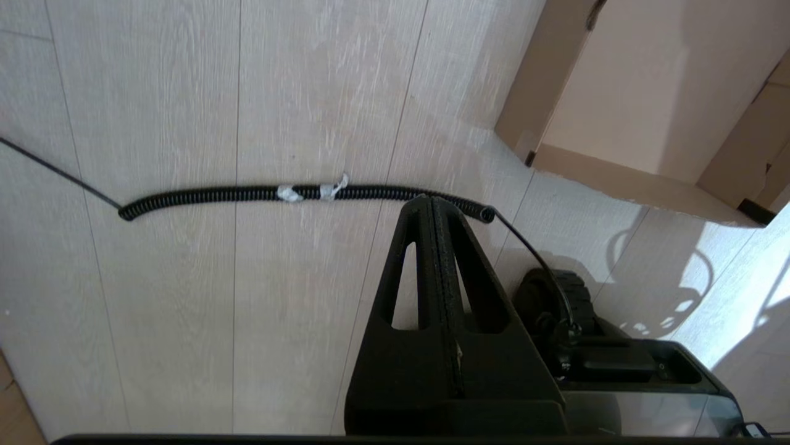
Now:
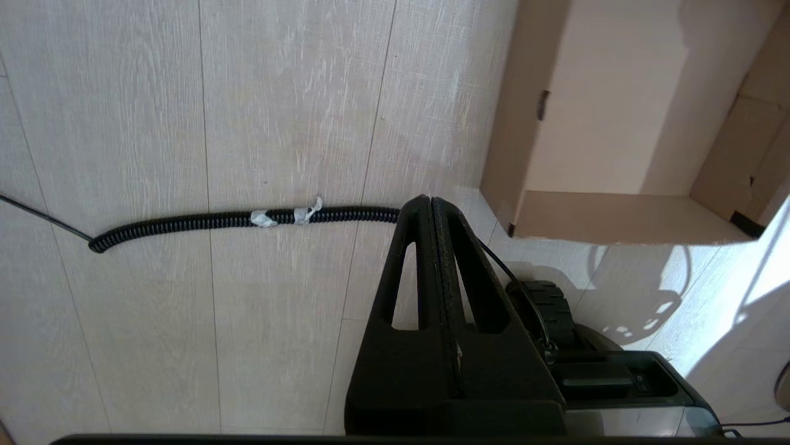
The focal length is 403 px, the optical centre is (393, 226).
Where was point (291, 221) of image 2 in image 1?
[317, 197]
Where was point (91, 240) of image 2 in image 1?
[121, 208]
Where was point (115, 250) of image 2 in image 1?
[142, 219]
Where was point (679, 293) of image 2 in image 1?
[699, 292]
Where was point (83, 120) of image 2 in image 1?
[122, 87]
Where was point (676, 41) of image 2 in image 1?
[709, 29]
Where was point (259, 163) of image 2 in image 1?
[289, 137]
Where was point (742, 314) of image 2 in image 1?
[763, 316]
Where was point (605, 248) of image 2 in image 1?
[625, 239]
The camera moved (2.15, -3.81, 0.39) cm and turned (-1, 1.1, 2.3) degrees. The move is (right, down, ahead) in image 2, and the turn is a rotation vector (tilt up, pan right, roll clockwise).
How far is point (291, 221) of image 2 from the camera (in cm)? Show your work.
Same point in image 1: (317, 197)
Lens distortion: small
Corrected for the turn = (317, 197) rotated by (1, -1.1, -2.3) degrees = (308, 193)
Parallax in y = 193 - 221 = -28 px
Pixels from centre = 193 - 226 = -33 px
Depth = (focal length · move down - pixels from centre · move ahead) / parallax = (403 · (-3.81) - (-33) · 0.39) / (-28) = (-1535.43 - (-12.87)) / (-28) = -1522.56 / (-28) = 54.4 cm
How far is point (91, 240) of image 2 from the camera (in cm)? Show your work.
Same point in image 1: (121, 208)
Lens distortion: small
Corrected for the turn = (121, 208) rotated by (1, -1.1, -2.3) degrees = (109, 212)
Parallax in y = 212 - 240 = -28 px
Pixels from centre = 212 - 226 = -14 px
Depth = (focal length · move down - pixels from centre · move ahead) / parallax = (403 · (-3.81) - (-14) · 0.39) / (-28) = (-1535.43 - (-5.46)) / (-28) = -1529.97 / (-28) = 54.6 cm
